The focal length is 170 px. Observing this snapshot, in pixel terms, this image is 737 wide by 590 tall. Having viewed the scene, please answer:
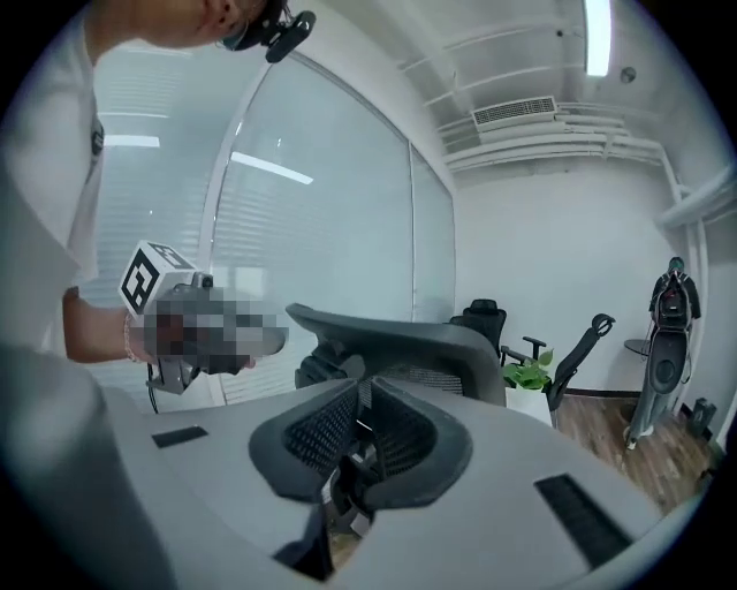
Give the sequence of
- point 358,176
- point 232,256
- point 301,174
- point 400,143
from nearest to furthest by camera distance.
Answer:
point 232,256 < point 301,174 < point 358,176 < point 400,143

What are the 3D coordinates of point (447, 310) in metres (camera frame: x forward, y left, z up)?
(1.679, -0.794, -0.180)

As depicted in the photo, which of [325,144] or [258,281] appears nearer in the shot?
[258,281]

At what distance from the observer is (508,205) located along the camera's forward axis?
1.680 m

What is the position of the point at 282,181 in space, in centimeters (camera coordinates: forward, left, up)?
(48.8, 29.1, 37.3)

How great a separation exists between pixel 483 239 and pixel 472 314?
96.8 centimetres

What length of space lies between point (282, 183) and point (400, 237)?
0.700 metres

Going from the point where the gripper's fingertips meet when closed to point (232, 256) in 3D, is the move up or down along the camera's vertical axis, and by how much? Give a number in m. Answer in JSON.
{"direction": "up", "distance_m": 0.153}

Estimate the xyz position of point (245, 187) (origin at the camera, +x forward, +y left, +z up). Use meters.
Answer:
(0.404, 0.367, 0.313)

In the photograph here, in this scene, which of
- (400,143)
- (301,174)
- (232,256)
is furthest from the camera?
(400,143)

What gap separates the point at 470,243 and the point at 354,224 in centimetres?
187.3

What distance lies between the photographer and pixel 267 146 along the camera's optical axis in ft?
1.407

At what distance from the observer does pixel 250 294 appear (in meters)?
0.442

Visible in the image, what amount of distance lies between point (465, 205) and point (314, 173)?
7.228 ft

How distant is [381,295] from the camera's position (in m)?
0.881

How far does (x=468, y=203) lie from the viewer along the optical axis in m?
2.000

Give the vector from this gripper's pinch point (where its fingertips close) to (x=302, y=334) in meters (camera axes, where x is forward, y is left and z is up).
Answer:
(0.461, 0.225, -0.091)

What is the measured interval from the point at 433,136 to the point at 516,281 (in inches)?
78.07

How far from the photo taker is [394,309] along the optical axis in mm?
968

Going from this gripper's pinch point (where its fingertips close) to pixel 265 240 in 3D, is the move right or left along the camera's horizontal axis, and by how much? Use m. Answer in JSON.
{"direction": "left", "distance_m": 0.307}

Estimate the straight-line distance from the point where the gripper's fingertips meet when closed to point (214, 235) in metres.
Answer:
0.518

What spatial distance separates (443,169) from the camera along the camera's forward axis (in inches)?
68.42

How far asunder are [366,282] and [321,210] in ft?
1.208

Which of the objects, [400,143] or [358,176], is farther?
[400,143]

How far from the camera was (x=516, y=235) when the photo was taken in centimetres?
164.4

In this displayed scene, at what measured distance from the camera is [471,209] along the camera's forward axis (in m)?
1.975

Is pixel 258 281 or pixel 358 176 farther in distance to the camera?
pixel 358 176
